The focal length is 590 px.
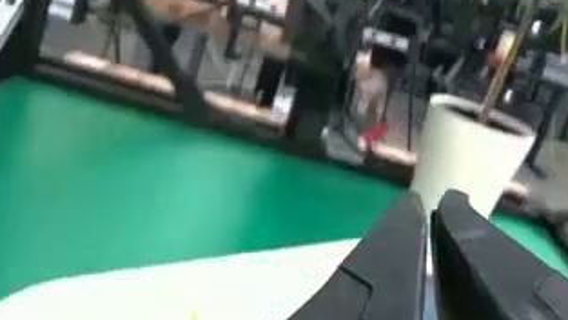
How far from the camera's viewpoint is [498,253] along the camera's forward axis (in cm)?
7.7

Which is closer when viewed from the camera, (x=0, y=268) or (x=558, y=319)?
(x=558, y=319)

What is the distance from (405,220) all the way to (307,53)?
66.9cm

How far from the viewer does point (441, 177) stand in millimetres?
671

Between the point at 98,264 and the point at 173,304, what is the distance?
0.075 metres

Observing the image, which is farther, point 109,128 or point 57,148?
point 109,128

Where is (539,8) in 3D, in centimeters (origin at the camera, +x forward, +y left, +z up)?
(58.7, -27.0, 16.0)

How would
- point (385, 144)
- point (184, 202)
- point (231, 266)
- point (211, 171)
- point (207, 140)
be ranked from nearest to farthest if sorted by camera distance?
1. point (231, 266)
2. point (184, 202)
3. point (211, 171)
4. point (207, 140)
5. point (385, 144)

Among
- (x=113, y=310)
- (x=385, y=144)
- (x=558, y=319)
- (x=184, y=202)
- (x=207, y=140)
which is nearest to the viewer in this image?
(x=558, y=319)

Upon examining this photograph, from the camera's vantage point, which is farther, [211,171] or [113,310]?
[211,171]

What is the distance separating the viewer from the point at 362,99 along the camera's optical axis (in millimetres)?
788

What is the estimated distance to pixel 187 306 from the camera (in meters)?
0.423

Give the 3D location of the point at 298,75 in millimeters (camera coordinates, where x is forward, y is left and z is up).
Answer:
(769, -21, 109)

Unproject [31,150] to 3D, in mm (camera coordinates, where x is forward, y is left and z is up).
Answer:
(602, 232, 11)

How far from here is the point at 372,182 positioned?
2.558ft

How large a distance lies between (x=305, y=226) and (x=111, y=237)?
191 mm

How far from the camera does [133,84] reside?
0.839 metres

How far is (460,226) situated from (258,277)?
0.394m

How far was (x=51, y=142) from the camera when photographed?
0.628m

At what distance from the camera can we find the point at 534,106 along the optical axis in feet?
16.211

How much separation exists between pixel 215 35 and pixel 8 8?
3.530 ft

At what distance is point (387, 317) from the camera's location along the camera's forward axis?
6.3cm

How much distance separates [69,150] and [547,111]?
4882mm
